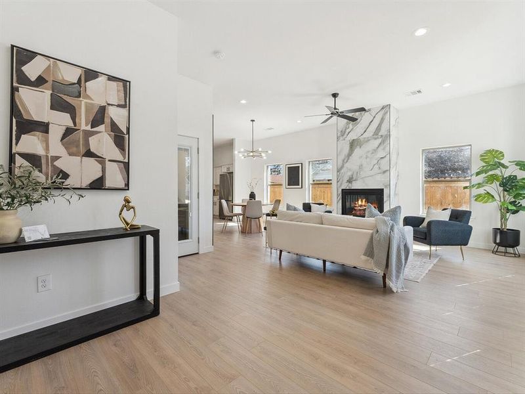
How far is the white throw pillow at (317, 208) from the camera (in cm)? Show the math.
Endpoints: (310, 207), (326, 208)
True span ≈ 34.5 cm
Span in pixels = √((326 - 310)² + (208 - 207)²) = 16 px
Focal length ≈ 260 px
Depth = focal length · true span / span in pixels = 260 · 34.5 / 16 = 560.6 cm
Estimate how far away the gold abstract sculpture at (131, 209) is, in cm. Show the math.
Endpoints: (125, 195), (133, 228)
True span ≈ 31.3 cm
Span in pixels = √((133 - 125)² + (228 - 195)²) = 34 px
Depth = focal length · true span / span in pixels = 260 · 31.3 / 34 = 239.4 cm
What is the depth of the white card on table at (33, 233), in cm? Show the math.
Endpoints: (21, 236), (48, 232)
True span ≈ 20.2 cm
Span in pixels = √((48 - 21)² + (236 - 232)²) = 27 px
Depth = focal length · true span / span in pixels = 260 · 20.2 / 27 = 194.5 cm
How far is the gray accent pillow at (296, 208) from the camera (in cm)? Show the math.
Endpoints: (286, 209), (304, 211)
True span ≈ 31.7 cm
Span in pixels = √((304 - 286)² + (211 - 209)²) = 18 px
Depth = focal length · true span / span in pixels = 260 · 31.7 / 18 = 457.9 cm
